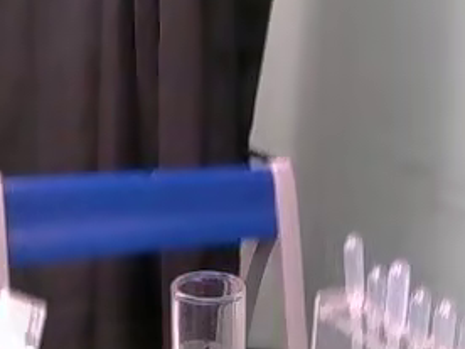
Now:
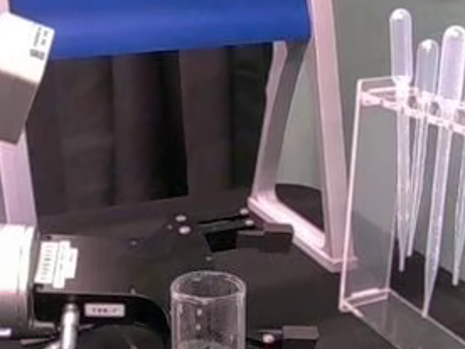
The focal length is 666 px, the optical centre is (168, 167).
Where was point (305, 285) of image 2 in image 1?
out of view
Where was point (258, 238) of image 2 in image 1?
out of view
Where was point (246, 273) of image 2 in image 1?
out of view
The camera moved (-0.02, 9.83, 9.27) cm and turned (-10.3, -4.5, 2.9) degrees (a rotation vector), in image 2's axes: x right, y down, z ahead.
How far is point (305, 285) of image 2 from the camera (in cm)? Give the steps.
In image 1: out of view, so can't triangulate
Depth: about 57.3 cm
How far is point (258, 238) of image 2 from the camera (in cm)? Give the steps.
In image 1: out of view, so can't triangulate
Depth: about 39.7 cm
